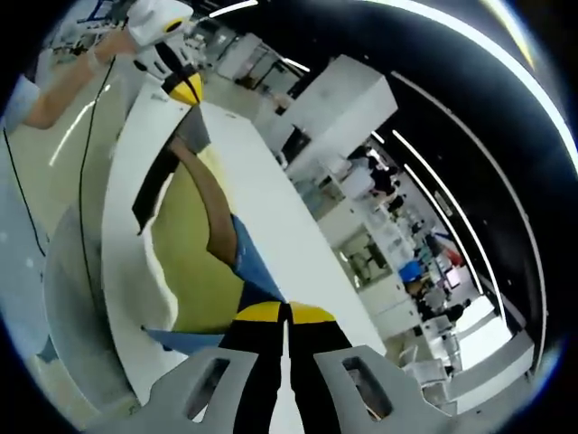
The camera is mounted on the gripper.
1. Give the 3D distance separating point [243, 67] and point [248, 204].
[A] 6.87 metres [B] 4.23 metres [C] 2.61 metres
[A] 6.87 metres
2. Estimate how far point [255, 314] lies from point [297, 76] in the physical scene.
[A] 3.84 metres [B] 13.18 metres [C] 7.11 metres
[C] 7.11 metres
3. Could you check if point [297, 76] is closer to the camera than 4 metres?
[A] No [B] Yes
[A] No
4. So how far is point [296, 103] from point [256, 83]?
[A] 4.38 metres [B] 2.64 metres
[A] 4.38 metres
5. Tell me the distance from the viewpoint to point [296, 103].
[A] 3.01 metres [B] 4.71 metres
[A] 3.01 metres
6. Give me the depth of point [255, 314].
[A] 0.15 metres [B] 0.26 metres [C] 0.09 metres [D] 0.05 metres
[C] 0.09 metres
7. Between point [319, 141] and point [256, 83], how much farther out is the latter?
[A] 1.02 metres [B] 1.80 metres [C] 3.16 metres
[C] 3.16 metres
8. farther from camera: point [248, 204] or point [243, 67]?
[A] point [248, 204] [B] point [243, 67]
[B] point [243, 67]
